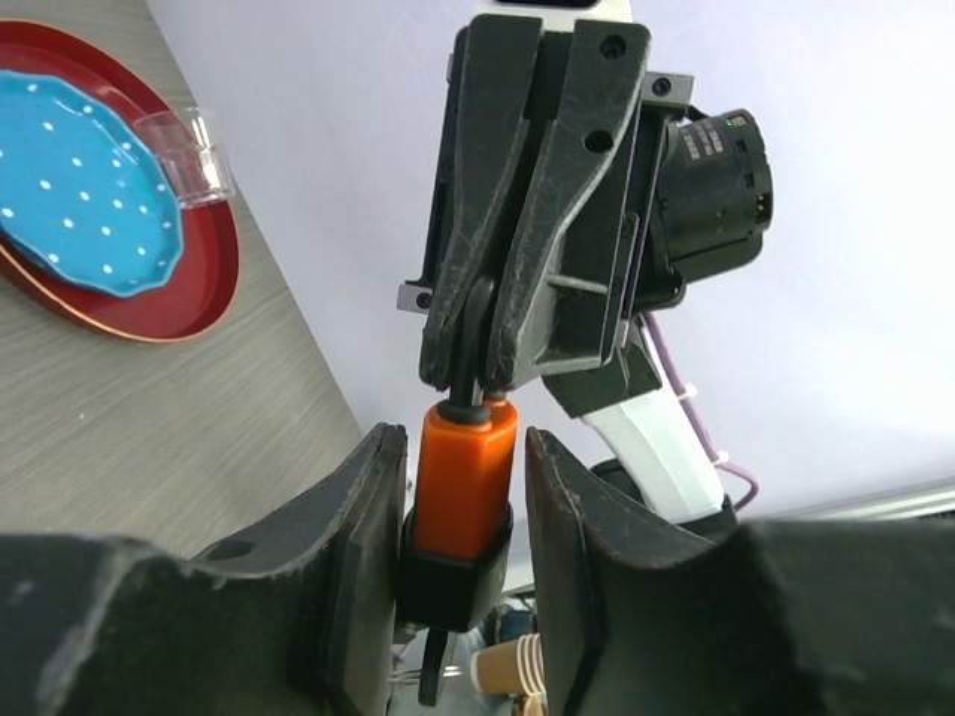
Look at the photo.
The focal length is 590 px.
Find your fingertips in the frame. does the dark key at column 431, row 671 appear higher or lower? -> Lower.
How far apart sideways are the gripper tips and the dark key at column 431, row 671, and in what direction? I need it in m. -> Left by 0.008 meters.
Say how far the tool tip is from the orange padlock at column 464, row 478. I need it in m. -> 0.031 meters.
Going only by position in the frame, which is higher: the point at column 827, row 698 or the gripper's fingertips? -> The gripper's fingertips.
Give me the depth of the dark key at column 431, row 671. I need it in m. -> 0.135 meters.
